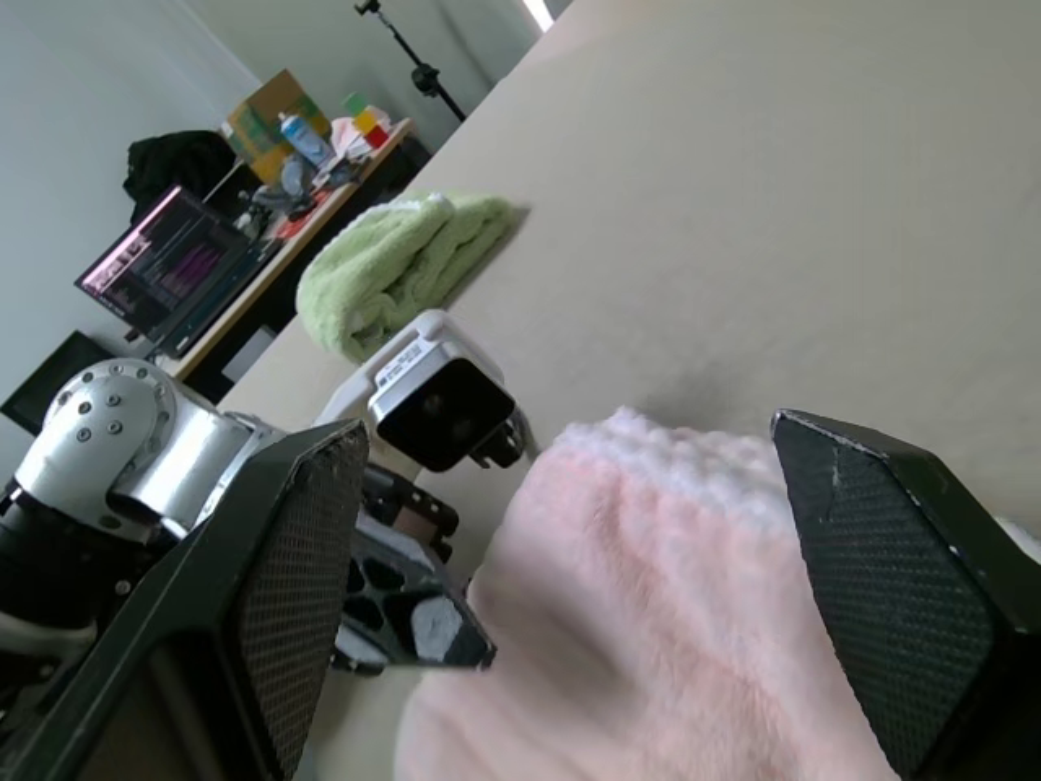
How wide does the towel seen at [392, 267] measure? (in centimeters)
15.9
What's the camera's distance to the towel seen at [392, 267]? (in centimeters)
45.2
